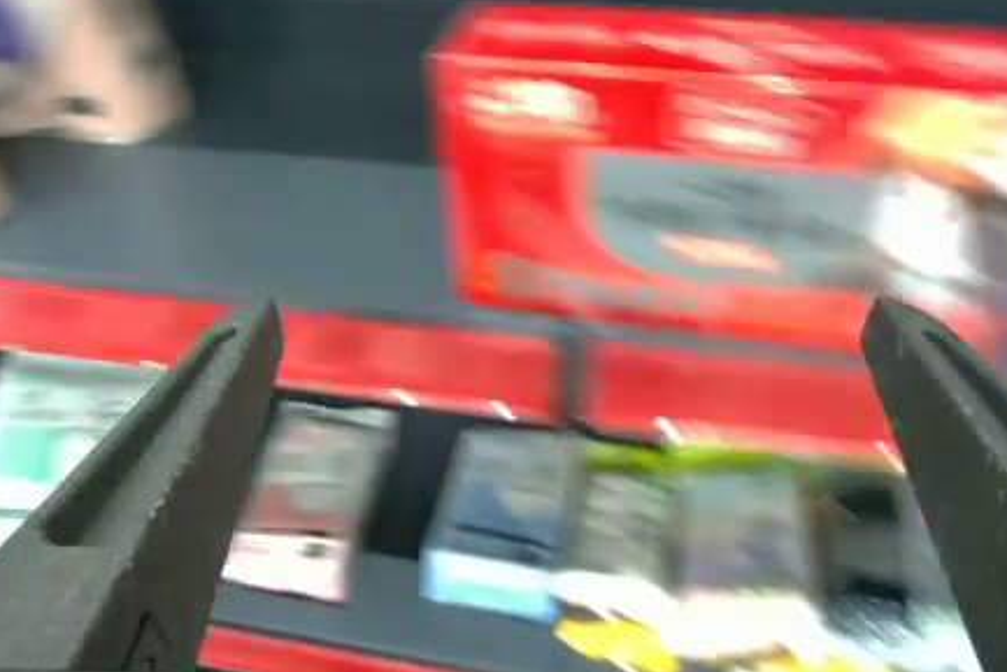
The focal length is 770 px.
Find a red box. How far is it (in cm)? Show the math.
Pixel: (663, 149)
Opposite edges: (765, 338), (782, 20)
Apparent size = sqrt((782 - 765)^2 + (338 - 20)^2) = 318 px
Physical size: about 13.0 cm
Depth = focal length * physical size / apparent size = 770 * 13.0 / 318 = 31.5 cm
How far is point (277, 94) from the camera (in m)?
0.54
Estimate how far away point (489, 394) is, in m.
0.37
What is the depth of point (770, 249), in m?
0.31
